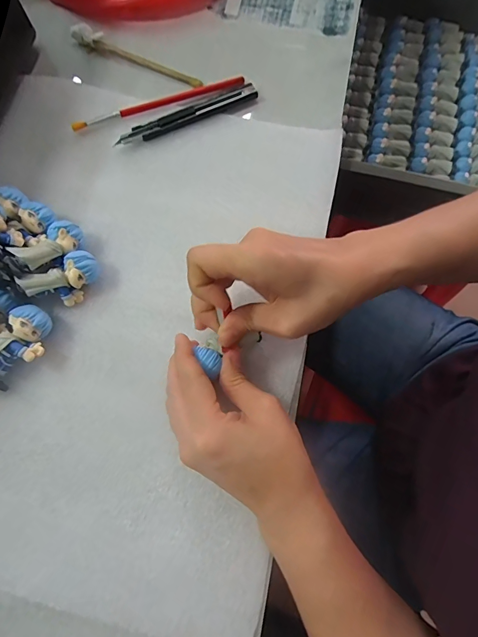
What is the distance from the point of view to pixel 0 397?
0.926ft

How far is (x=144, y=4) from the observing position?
0.390m

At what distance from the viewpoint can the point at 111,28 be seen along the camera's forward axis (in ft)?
1.280

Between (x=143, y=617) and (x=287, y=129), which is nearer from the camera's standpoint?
(x=143, y=617)

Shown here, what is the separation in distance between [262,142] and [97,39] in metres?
0.196

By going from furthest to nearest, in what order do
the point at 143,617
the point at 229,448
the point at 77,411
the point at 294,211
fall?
the point at 294,211 → the point at 77,411 → the point at 143,617 → the point at 229,448

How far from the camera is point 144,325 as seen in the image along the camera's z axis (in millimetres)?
299

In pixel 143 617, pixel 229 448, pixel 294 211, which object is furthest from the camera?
pixel 294 211

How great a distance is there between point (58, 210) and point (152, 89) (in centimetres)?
15.0

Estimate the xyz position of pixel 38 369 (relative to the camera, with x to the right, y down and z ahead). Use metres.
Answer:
(-0.151, 0.039, 0.288)

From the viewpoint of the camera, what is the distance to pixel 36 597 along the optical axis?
242 mm

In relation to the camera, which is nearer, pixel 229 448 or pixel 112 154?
pixel 229 448

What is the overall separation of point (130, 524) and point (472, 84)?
77.3cm

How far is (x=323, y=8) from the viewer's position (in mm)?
396

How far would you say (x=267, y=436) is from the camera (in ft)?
0.718

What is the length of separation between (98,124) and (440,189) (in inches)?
16.86

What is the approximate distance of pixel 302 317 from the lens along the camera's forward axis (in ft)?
0.744

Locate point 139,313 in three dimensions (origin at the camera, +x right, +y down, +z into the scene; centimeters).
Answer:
(-7.9, -0.4, 30.2)

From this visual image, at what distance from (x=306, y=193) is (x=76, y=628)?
353 millimetres

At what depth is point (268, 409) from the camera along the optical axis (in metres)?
0.234

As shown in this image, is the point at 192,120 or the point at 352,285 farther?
the point at 192,120

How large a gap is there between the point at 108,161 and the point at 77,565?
0.313 meters

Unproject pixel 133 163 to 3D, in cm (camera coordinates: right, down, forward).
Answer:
(-9.3, -13.7, 33.6)
